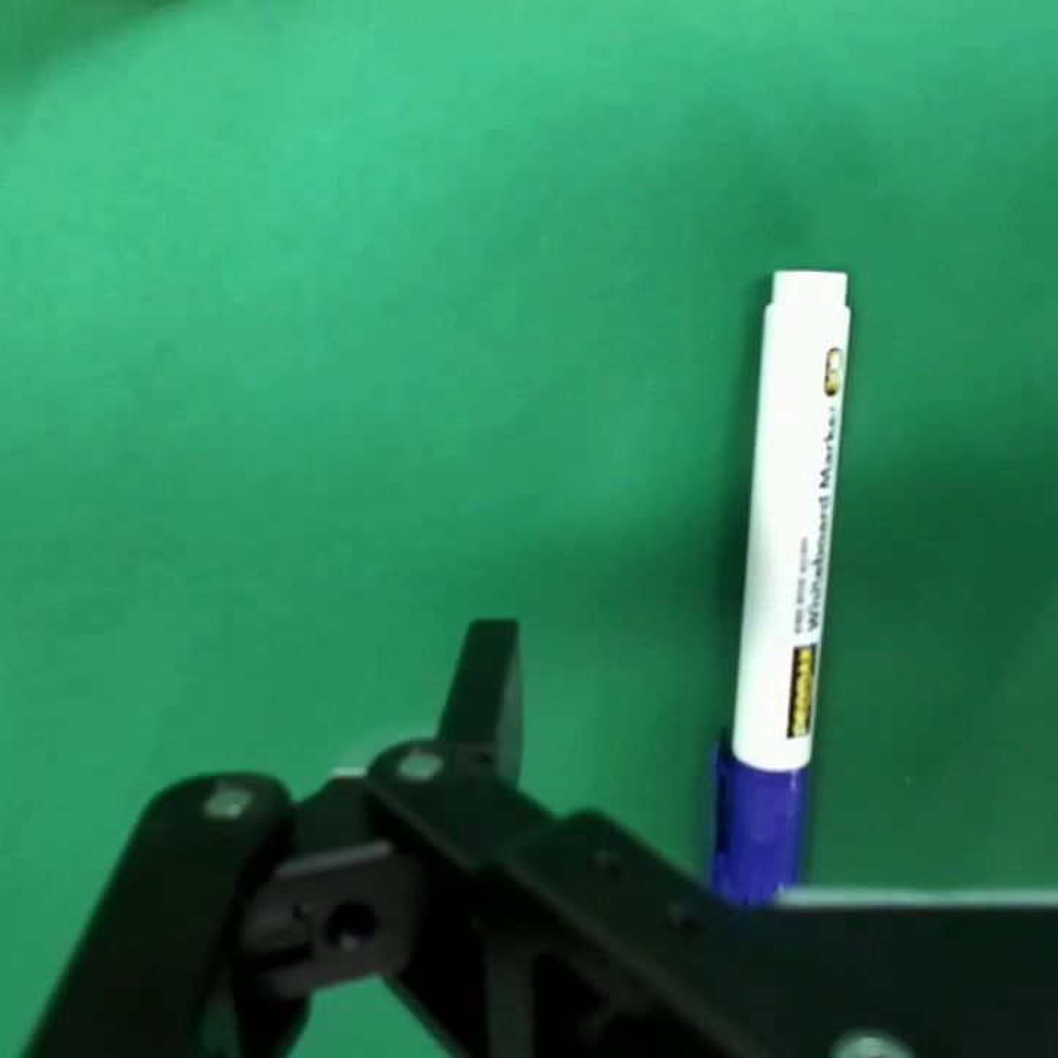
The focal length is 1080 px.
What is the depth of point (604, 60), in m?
0.185
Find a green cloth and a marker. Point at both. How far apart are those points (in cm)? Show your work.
Green cloth: pixel (215, 306), depth ~ 19.4 cm
Marker: pixel (763, 754), depth ~ 20.6 cm
Gap across the image ~ 13.0 cm
Depth gap = 20.6 - 19.4 = 1.2 cm
Straight-line distance = sqrt(gap across the image**2 + depth gap**2) = sqrt(13.0**2 + 1.2**2) = 13.1 cm
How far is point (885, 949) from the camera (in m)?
0.090
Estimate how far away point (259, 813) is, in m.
0.106
